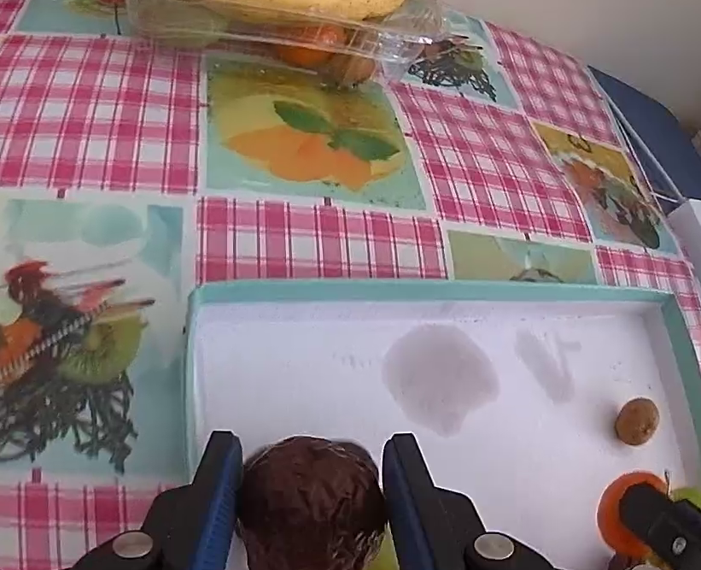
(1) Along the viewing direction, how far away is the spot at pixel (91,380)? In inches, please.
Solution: Roughly 6.8 in from the viewpoint.
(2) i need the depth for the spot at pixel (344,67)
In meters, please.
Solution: 0.286 m from the camera.
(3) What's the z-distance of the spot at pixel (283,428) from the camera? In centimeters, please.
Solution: Estimated at 18.9 cm.
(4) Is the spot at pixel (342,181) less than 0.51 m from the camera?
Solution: yes
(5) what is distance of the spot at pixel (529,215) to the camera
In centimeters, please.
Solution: Close to 29.7 cm.
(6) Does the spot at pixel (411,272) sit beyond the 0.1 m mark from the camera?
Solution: yes
